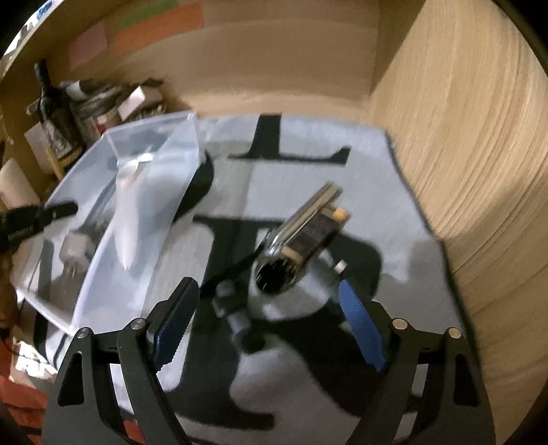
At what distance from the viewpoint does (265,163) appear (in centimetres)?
26.8

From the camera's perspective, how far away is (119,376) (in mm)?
110

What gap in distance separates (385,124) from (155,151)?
364 mm

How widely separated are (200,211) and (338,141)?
0.742 ft

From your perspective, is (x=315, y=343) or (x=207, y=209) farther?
(x=207, y=209)

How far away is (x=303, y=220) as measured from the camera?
19.2 cm

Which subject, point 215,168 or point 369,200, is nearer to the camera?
point 369,200

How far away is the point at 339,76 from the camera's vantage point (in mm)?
306

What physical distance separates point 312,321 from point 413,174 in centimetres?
21.7

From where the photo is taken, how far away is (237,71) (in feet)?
1.040

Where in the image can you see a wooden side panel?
(480, 137)

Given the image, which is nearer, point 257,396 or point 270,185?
point 257,396

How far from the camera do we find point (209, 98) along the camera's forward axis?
0.363m

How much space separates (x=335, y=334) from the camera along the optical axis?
136 millimetres

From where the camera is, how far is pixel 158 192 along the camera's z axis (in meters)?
0.174

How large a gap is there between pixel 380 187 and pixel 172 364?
28.4 cm

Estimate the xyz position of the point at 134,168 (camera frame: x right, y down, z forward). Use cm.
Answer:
(-16.6, -7.3, 21.6)

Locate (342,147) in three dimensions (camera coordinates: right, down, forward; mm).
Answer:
(111, -121, 289)
